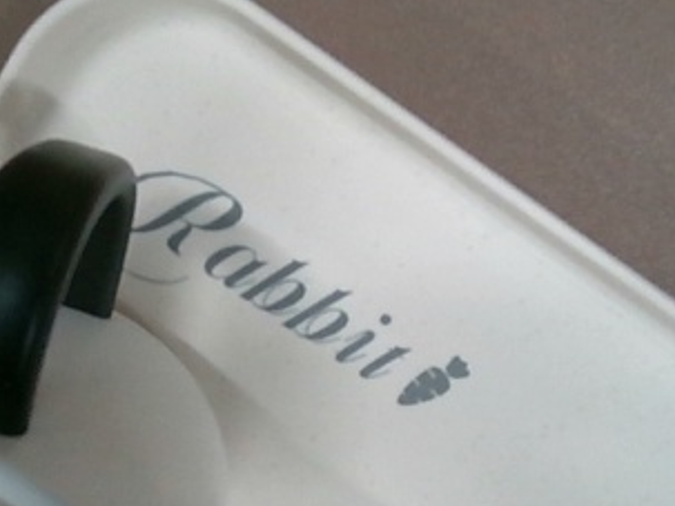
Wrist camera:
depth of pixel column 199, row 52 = 18 centimetres.
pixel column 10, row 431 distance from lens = 11 centimetres.
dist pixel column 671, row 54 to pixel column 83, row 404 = 13 centimetres.
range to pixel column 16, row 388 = 11 centimetres.
